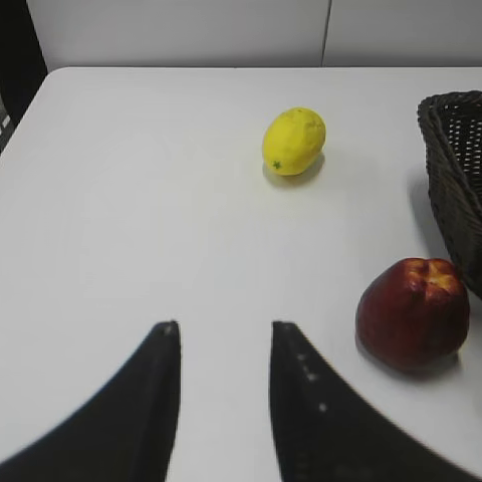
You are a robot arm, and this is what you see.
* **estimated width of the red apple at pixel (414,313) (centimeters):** 8
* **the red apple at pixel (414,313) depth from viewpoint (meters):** 0.32
